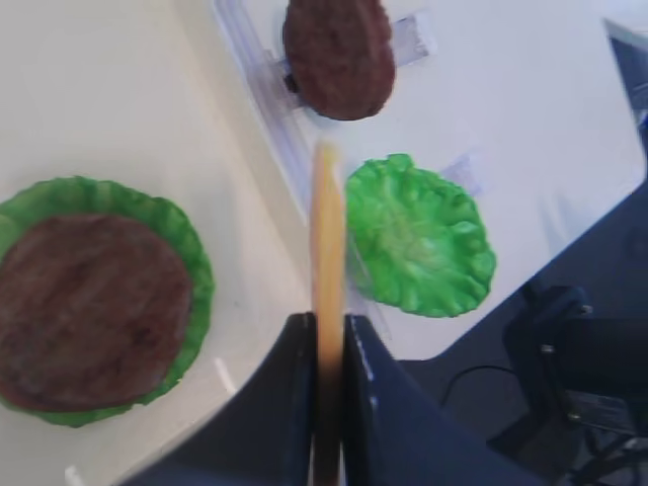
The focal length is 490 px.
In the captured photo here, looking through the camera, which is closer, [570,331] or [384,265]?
[384,265]

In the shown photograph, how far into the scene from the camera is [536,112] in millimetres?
492

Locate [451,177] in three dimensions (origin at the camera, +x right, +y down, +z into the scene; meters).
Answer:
(0.107, -0.037, 0.423)

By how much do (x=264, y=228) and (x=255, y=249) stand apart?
0.050 feet

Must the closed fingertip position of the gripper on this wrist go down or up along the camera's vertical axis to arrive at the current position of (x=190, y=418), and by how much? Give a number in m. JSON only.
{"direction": "down", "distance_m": 0.086}

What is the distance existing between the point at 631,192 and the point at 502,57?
9.32 inches

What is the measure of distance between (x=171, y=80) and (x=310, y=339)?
0.24m

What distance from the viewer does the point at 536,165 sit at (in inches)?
19.02

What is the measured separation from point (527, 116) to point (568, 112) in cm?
6.7

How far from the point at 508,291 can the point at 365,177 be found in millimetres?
200

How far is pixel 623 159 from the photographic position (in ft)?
1.85

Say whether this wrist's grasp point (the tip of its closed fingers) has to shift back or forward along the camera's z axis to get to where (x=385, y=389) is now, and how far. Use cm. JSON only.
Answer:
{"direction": "back", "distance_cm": 3.8}

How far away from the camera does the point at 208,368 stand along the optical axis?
296 millimetres

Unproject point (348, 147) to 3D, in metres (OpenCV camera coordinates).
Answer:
(0.018, -0.055, 0.371)

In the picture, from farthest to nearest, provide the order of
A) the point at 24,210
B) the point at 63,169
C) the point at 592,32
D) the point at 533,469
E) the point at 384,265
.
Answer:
1. the point at 592,32
2. the point at 533,469
3. the point at 384,265
4. the point at 63,169
5. the point at 24,210

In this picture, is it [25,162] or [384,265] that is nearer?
[25,162]

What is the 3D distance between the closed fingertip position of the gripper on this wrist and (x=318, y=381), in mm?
24

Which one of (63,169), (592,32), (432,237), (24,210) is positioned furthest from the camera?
(592,32)

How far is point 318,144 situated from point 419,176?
3.47 inches

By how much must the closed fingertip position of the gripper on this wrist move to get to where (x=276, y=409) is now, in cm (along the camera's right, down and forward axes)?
(-0.8, 0.1, -4.4)

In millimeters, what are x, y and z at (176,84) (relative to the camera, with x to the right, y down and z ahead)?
(-90, -83, 302)

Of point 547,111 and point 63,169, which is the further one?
point 547,111

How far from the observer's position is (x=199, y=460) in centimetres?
6.2

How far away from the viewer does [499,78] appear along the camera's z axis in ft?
1.54

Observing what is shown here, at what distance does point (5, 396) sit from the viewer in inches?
8.41

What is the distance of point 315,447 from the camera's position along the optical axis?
0.321 feet

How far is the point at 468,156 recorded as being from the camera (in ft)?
1.43
